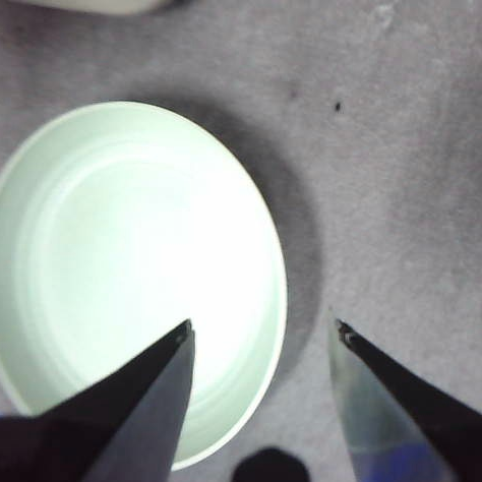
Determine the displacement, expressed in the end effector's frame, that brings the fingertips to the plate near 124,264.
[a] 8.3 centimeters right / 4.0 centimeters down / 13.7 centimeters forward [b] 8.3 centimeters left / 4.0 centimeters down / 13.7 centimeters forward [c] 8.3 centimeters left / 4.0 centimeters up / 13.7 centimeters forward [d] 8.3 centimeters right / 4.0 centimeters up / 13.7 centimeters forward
[b]
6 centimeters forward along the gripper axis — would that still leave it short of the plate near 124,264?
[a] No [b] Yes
[b]
